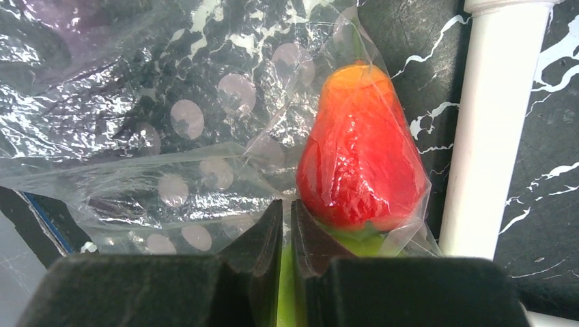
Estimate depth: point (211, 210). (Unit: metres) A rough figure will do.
0.22
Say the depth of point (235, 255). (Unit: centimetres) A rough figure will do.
8
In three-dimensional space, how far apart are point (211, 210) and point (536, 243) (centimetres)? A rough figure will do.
20
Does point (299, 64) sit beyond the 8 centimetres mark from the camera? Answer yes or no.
yes
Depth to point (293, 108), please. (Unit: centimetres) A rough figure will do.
18
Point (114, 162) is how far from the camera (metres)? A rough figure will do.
0.24
